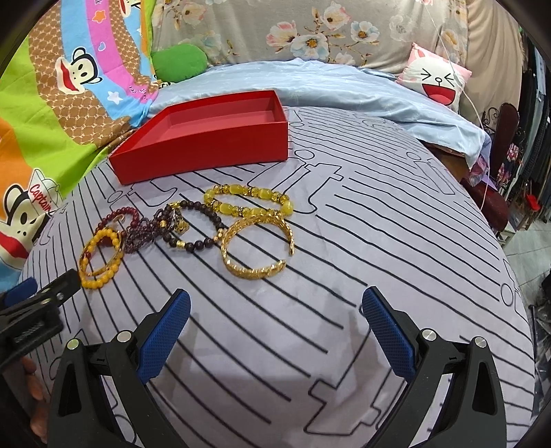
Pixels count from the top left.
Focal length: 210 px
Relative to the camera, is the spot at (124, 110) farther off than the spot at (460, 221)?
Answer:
yes
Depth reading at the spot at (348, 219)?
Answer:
approx. 7.2 inches
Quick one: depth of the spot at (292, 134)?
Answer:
approx. 12.2 inches
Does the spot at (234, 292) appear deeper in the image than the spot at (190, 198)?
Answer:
no
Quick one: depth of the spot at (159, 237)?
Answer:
approx. 7.1 inches
